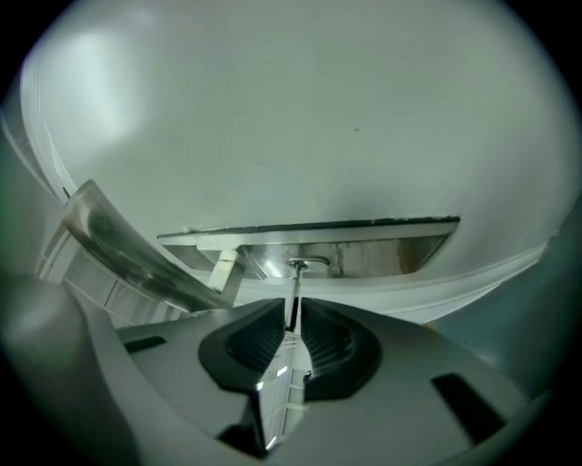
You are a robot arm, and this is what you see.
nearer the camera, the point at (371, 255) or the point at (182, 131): the point at (182, 131)
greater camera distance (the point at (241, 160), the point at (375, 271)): the point at (375, 271)
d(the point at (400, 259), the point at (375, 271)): 2.8 centimeters
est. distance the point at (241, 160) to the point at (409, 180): 10.6 centimeters
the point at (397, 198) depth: 7.8 centimeters
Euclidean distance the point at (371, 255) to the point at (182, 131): 16.6 centimeters
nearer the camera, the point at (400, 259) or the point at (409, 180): the point at (409, 180)
